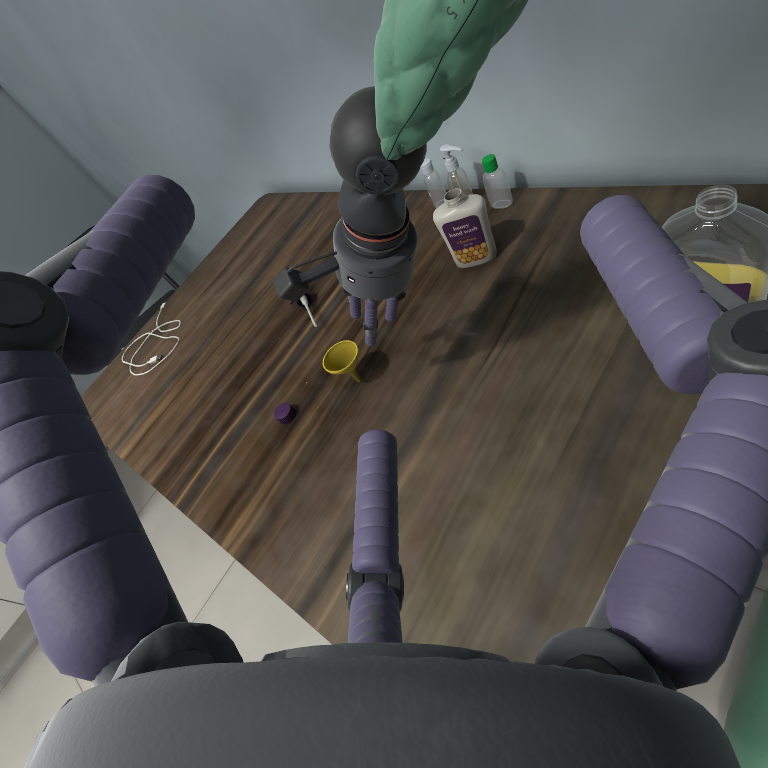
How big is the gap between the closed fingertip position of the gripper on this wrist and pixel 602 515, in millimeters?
426

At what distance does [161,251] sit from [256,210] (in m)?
1.276

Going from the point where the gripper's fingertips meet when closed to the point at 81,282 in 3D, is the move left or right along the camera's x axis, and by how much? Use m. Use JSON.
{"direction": "left", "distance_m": 0.047}

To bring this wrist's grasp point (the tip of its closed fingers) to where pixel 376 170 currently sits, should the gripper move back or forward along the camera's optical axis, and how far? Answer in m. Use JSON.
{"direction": "forward", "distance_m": 0.225}

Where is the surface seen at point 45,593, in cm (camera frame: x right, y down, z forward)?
(-3.7, 2.3, 5.2)

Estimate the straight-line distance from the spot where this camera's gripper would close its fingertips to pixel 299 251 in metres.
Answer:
0.956

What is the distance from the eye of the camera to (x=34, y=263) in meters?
1.913

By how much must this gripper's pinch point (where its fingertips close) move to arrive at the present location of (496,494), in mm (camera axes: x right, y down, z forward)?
(125, 142, 395)

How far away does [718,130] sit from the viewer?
59.7 cm

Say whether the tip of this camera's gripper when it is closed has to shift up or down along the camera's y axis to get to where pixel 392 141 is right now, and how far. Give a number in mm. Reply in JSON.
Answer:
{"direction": "up", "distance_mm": 152}

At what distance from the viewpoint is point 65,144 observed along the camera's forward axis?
1844 millimetres

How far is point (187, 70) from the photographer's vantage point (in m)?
1.069

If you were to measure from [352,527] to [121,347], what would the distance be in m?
1.602

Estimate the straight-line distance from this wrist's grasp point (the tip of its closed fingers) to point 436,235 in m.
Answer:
0.763

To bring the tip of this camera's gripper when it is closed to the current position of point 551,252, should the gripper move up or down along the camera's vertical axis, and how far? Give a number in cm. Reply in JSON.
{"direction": "up", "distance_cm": 17.4}

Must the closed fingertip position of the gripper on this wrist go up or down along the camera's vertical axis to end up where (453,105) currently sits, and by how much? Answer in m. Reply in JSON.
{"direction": "up", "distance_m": 0.171}

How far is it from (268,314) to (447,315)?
39.4 centimetres

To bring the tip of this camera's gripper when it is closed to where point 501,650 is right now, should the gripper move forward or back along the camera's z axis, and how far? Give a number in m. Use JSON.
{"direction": "forward", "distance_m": 0.308}

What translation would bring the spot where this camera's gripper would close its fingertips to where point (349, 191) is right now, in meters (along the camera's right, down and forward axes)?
(-0.030, -0.144, 0.273)

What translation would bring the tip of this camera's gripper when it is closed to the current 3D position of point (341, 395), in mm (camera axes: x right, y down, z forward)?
(-65, 37, 590)
